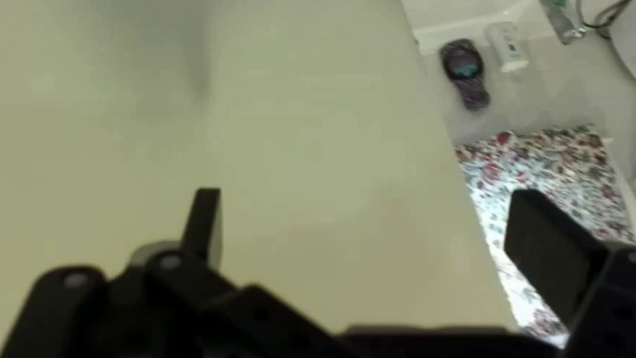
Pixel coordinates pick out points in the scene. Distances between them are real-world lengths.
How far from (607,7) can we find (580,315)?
1977 mm

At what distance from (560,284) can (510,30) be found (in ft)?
5.723

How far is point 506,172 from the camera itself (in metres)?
1.730

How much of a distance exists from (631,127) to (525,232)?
1.918 meters

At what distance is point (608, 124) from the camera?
1814 mm

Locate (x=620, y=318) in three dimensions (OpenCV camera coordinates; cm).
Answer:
(5.0, 2.3, 9.7)

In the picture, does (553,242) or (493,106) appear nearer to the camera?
(553,242)

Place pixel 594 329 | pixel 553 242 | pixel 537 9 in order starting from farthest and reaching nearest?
pixel 537 9 → pixel 553 242 → pixel 594 329

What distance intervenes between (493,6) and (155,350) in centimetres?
170.6

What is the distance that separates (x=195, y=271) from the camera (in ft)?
0.366

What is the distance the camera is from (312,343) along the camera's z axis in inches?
3.40

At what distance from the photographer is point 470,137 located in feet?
5.739

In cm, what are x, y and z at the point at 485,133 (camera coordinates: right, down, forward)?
(52.9, -14.9, 175.9)

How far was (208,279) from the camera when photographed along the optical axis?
0.109 metres

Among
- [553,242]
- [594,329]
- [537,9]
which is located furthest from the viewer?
[537,9]

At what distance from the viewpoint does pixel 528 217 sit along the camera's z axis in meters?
0.155

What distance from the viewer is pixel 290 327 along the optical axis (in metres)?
0.090

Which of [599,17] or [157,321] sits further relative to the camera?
[599,17]

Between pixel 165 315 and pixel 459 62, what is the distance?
174.0 centimetres

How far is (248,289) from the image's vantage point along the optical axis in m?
0.099

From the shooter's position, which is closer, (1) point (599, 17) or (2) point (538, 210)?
(2) point (538, 210)

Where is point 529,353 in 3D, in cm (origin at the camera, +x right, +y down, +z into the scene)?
(3.5, 2.9, 9.7)
